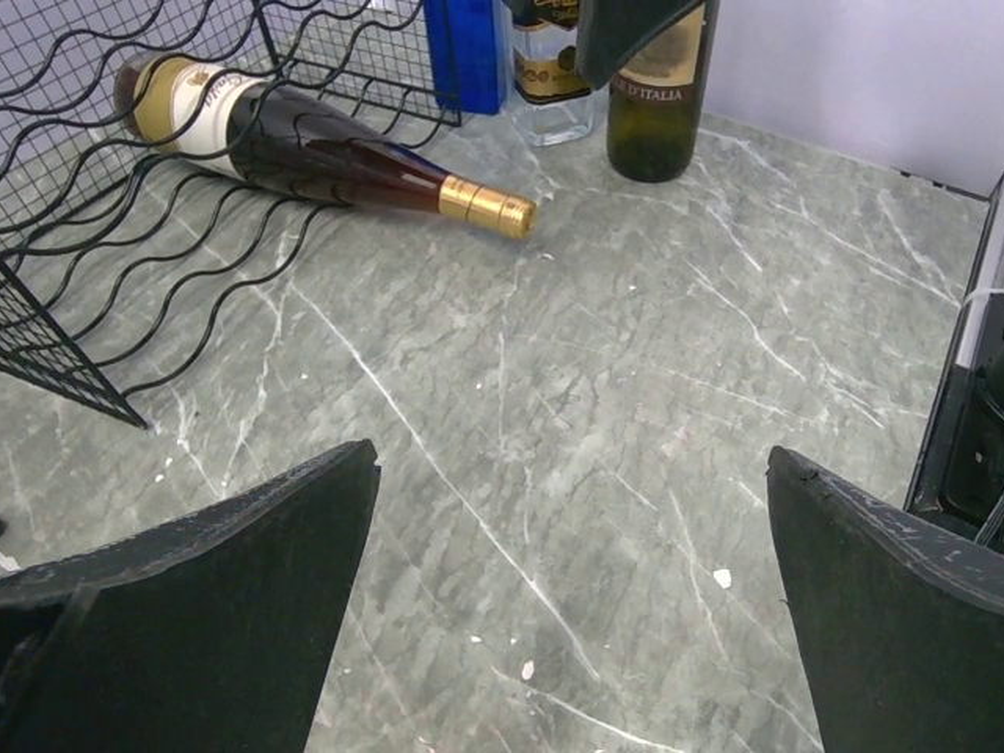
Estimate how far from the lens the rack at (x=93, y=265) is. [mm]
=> 464
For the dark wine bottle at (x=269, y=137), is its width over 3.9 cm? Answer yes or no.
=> yes
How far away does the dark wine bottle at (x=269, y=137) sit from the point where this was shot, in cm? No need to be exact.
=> 47
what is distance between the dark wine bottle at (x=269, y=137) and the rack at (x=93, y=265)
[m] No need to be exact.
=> 0.15
